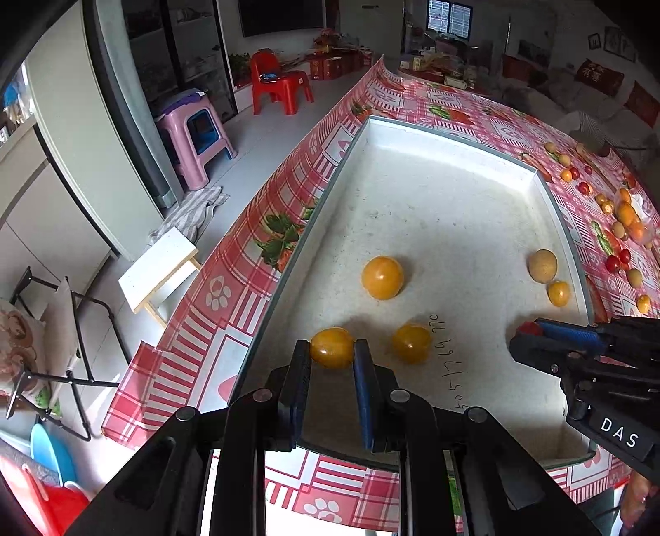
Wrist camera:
Could you work out the distance between the spot at [309, 295] and the white tray @ [444, 139]? roughly 22.1cm
Could you work out the distance between the orange fruit @ [332, 347] and the spot at [154, 424]? roughly 9.5cm
Could you work out the distance between the spot at [540, 182] and the spot at [251, 440]? roughly 32.1cm
Could you work out the distance between the spot at [259, 283] and the spot at [407, 486]? roughly 13.2cm
What's the camera's distance to the white tray @ [444, 139]? Estimated at 22.4cm.
what depth is the orange fruit @ [332, 347] at About 11.2cm.
Determine whether the spot at [278, 243] is located at a distance greater than 7cm from the camera. yes
